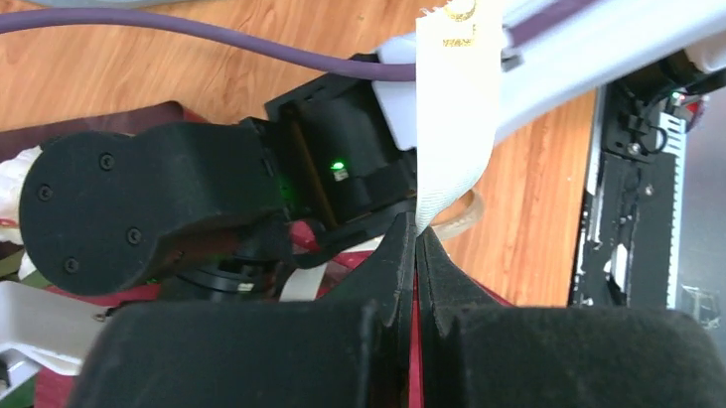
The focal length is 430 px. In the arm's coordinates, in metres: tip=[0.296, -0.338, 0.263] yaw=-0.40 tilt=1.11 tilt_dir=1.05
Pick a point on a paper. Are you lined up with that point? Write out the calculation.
Paper: pixel (459, 30)
Where the gripper would land if it went straight down: (350, 256)
Error right in the image: about -0.003 m
Error up in the image: about 0.046 m
Image right, in the arm's axes = (cos(yaw), sin(yaw)) = (cos(-0.40), sin(-0.40)) = (0.921, -0.389)
Image up, in the arm's axes = (-sin(yaw), cos(yaw)) = (0.389, 0.921)
Move = error right * image right + error up * image up = -0.003 * (0.921, -0.389) + 0.046 * (0.389, 0.921) = (0.015, 0.044) m
New position = tip + move = (0.296, -0.338) + (0.015, 0.044) = (0.311, -0.294) m
Distance to move = sqrt(0.015^2 + 0.044^2) = 0.046 m
Lined up (within 0.02 m)? 0.046 >= 0.02, so no
